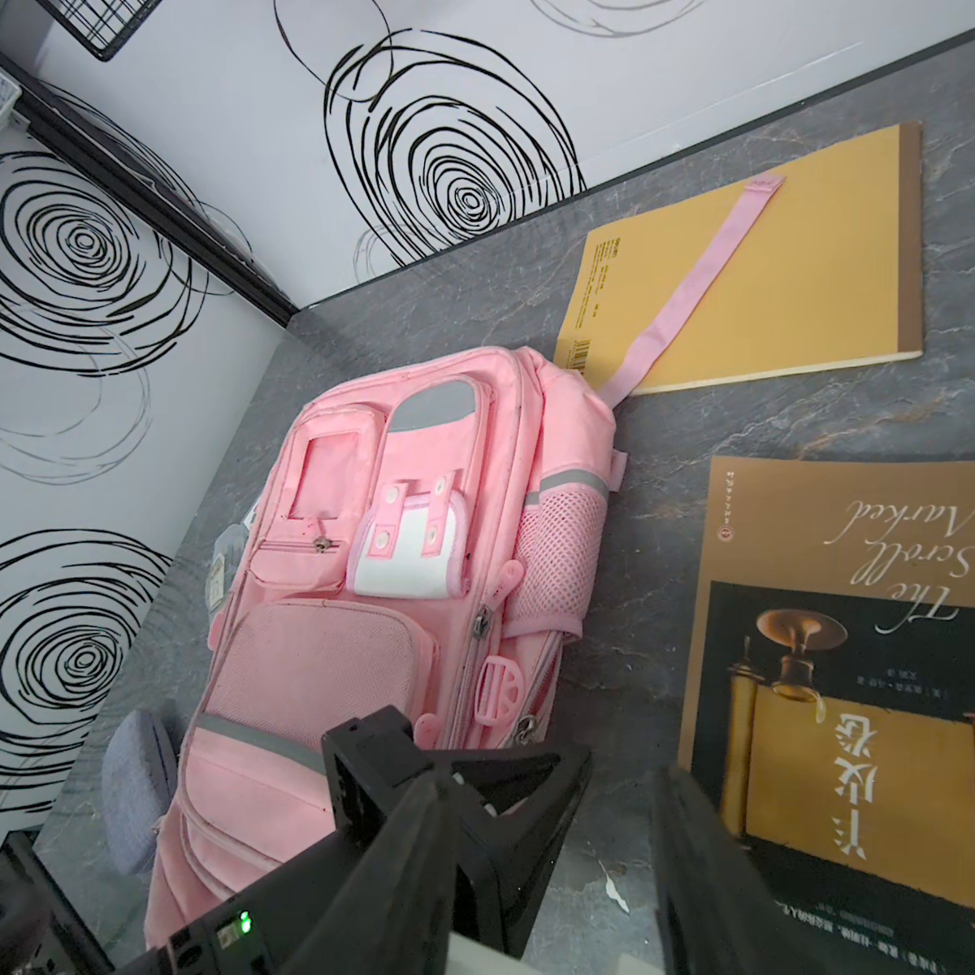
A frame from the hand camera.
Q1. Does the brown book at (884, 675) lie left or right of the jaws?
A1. Should be right.

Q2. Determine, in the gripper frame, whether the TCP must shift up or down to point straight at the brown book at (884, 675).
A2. You'd move down.

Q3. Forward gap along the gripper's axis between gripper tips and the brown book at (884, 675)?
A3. Around 0.109 metres forward.

